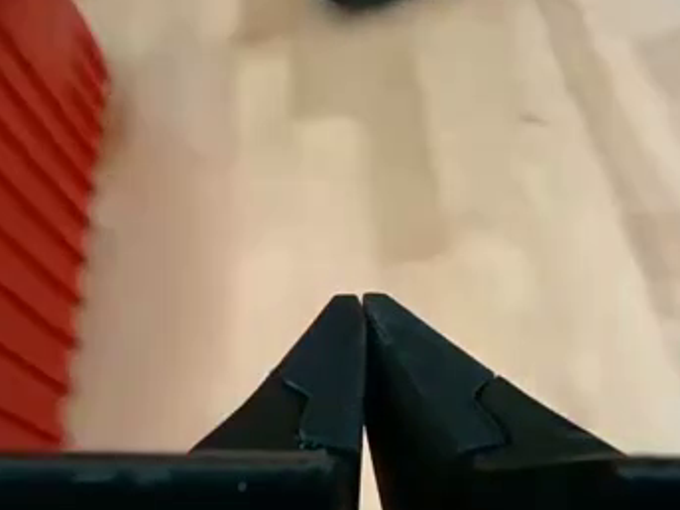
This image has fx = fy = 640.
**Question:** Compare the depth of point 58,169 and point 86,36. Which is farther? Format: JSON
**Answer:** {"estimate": "point 86,36"}

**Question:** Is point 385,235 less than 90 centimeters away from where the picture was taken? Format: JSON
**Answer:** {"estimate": true}

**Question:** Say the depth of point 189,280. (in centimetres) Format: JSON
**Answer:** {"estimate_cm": 41.7}

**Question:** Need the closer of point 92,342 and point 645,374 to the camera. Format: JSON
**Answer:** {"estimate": "point 645,374"}

